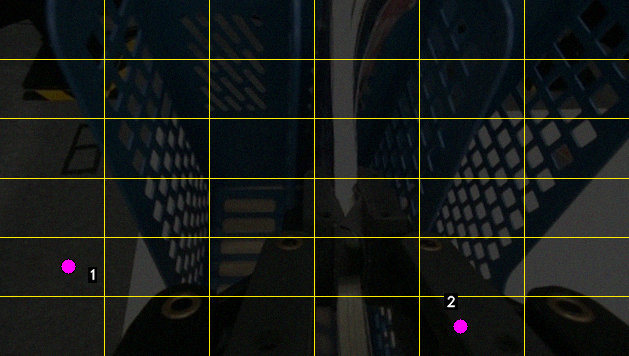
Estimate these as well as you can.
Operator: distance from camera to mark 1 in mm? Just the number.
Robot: 916
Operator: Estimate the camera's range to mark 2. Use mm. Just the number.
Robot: 51
